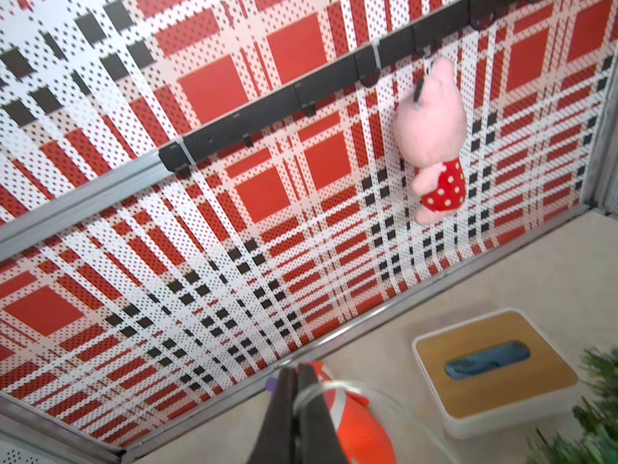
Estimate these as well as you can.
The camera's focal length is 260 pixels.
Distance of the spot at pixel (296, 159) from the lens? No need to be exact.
About 401 mm.

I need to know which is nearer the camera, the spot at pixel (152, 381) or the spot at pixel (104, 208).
The spot at pixel (104, 208), by the look of it.

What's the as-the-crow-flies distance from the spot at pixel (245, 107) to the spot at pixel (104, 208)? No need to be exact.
My estimate is 204 mm.

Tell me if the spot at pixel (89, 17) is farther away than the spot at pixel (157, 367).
nope

